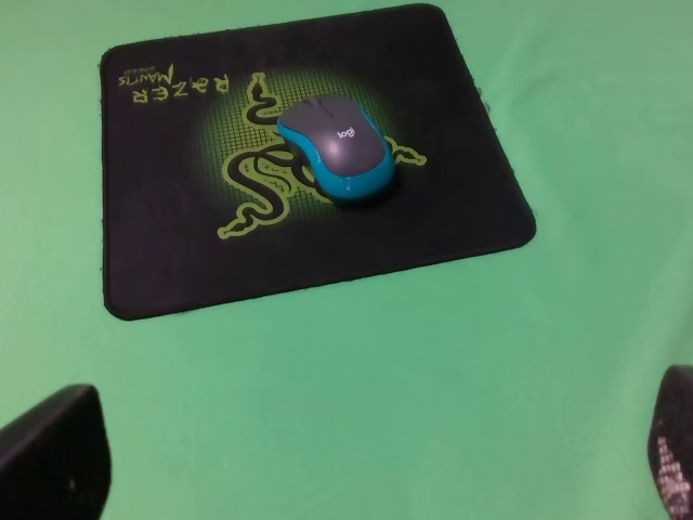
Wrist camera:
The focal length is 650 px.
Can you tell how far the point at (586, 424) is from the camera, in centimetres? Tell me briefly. The point at (586, 424) has a depth from the camera of 36.0 cm.
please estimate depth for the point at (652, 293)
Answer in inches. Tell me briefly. From where the picture was taken, the point at (652, 293) is about 15.9 in away.
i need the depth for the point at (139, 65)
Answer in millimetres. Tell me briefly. In this image, the depth of the point at (139, 65) is roughly 505 mm.
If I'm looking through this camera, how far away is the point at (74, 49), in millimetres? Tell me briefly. The depth of the point at (74, 49) is 514 mm.
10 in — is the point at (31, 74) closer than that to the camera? No.
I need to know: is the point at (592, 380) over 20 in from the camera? No.
